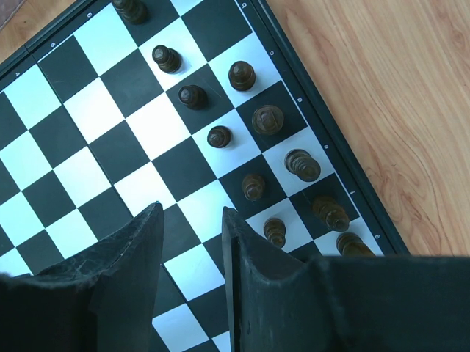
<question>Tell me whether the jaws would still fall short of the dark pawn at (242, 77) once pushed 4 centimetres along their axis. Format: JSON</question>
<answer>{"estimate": true}</answer>
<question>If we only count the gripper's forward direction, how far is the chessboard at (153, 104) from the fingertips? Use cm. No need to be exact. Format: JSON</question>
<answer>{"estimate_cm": 10}</answer>
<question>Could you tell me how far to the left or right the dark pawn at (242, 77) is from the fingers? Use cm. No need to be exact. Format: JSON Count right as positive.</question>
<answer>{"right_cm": 3}</answer>
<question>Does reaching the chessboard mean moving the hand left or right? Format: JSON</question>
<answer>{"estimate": "left"}</answer>
